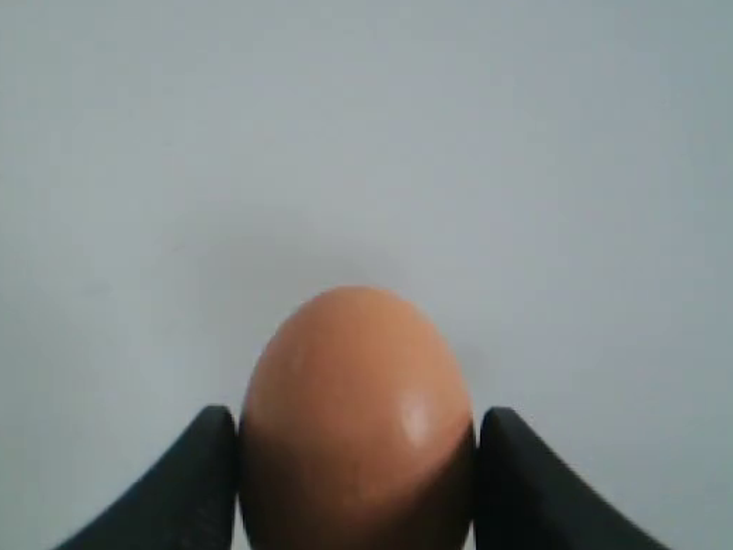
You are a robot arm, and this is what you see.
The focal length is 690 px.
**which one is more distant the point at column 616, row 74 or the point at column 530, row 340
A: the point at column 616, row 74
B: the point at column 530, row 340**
B

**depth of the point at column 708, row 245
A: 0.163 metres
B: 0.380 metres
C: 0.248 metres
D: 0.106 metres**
B

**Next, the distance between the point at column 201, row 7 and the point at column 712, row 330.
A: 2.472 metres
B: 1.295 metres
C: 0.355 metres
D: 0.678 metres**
C

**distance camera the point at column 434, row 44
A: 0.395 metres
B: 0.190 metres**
A

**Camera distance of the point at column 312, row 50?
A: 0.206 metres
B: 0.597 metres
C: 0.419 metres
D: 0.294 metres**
C

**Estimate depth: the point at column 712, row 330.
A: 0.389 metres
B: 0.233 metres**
A

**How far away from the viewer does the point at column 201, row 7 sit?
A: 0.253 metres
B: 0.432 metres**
B

